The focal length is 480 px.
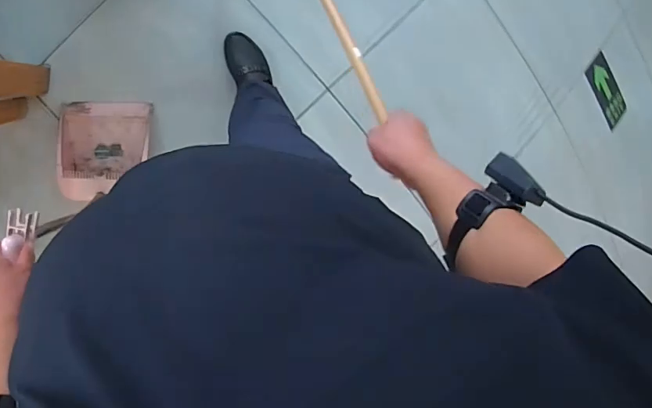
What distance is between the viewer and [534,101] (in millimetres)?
1585

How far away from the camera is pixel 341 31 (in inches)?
27.81

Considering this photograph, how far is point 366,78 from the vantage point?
26.27 inches

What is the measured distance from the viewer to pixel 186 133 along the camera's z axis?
1267 mm

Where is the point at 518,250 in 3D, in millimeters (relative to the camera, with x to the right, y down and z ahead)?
(174, 43, 407)

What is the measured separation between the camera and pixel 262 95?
3.755 feet

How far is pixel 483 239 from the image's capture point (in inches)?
17.08

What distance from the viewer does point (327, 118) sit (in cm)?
129.0

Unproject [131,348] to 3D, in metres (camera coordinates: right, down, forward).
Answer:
(-0.088, 0.070, 0.206)

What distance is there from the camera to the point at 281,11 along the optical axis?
1.272 metres

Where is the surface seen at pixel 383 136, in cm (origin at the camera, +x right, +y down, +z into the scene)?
(7.0, -8.0, 57.3)

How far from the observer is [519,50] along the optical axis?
1.508m
